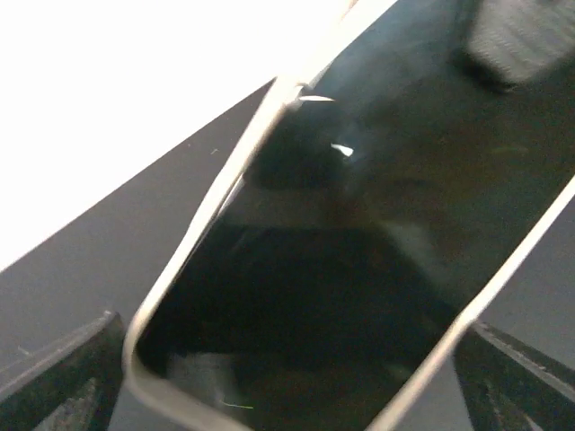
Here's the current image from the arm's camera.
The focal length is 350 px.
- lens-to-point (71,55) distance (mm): 451
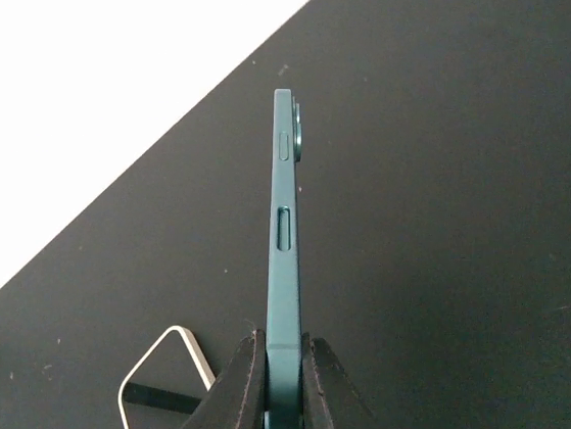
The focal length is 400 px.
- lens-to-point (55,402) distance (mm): 367
